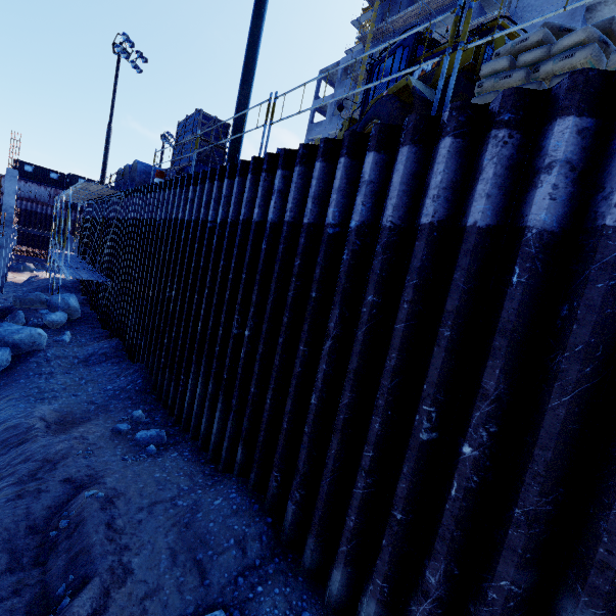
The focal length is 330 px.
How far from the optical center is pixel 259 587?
4.01m

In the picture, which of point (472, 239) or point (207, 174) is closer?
point (472, 239)

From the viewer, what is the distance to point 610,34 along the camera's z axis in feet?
11.9

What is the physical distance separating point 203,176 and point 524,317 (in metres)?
7.72

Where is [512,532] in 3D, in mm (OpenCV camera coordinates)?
(1659, 1825, 2642)

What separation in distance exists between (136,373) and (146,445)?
3.59 metres

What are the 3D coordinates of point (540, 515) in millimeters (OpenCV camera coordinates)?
(1824, 1624, 2554)

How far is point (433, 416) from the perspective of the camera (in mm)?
3262

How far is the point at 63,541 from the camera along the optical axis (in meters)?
4.49

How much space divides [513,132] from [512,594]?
3921 millimetres

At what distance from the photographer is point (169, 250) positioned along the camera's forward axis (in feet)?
31.0

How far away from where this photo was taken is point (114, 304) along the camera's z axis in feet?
46.5

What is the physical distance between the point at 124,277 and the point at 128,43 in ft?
67.6

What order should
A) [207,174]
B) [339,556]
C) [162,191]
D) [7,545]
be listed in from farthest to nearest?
[162,191]
[207,174]
[7,545]
[339,556]

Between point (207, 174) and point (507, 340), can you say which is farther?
point (207, 174)

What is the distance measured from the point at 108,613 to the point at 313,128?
47957 mm

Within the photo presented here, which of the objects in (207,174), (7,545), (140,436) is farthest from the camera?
(207,174)

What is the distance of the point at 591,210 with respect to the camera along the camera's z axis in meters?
2.58

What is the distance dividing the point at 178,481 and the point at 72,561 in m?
1.73

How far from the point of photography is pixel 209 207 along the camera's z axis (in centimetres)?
786

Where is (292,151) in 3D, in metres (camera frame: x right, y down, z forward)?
(-0.26, -2.63, 5.56)

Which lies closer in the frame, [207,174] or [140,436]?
[140,436]

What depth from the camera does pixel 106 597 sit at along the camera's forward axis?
12.0 feet
